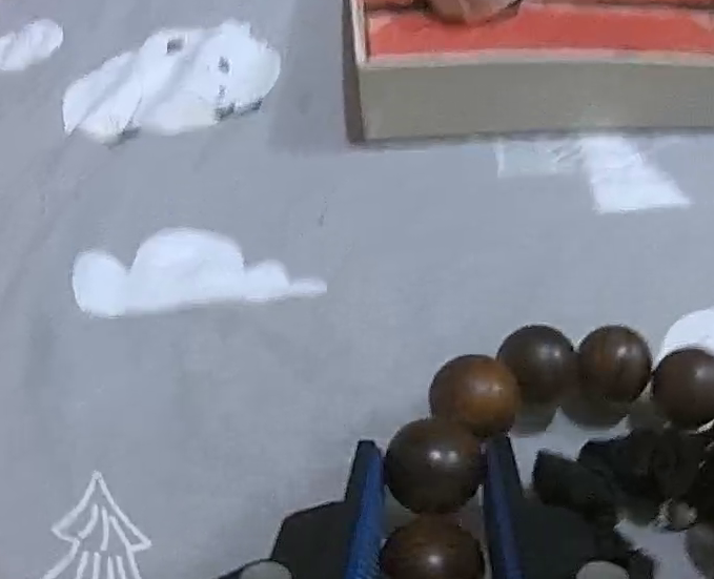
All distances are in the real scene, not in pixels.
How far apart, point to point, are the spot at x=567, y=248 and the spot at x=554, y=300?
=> 2.3 cm.
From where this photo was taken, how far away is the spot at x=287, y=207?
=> 21.8 cm.
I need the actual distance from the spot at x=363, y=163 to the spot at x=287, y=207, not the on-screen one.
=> 3.4 cm.
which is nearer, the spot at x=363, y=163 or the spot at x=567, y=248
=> The spot at x=567, y=248.
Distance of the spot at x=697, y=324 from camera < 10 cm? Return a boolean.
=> False
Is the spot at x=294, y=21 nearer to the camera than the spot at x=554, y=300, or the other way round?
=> The spot at x=554, y=300.
